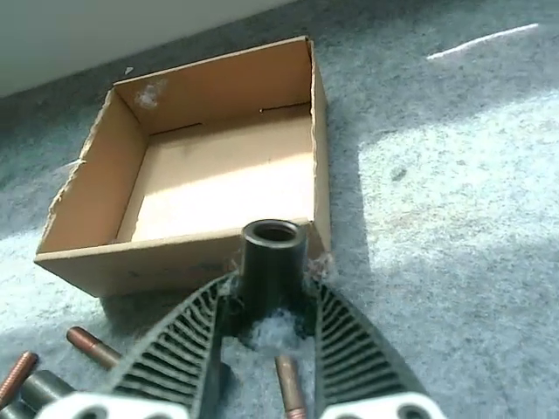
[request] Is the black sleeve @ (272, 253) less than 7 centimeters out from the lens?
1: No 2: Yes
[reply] 1
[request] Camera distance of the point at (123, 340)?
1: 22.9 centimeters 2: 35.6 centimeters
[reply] 1
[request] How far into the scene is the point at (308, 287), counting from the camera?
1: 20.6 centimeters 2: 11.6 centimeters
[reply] 2
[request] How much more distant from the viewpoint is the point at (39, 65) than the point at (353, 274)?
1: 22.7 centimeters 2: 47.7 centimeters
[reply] 1
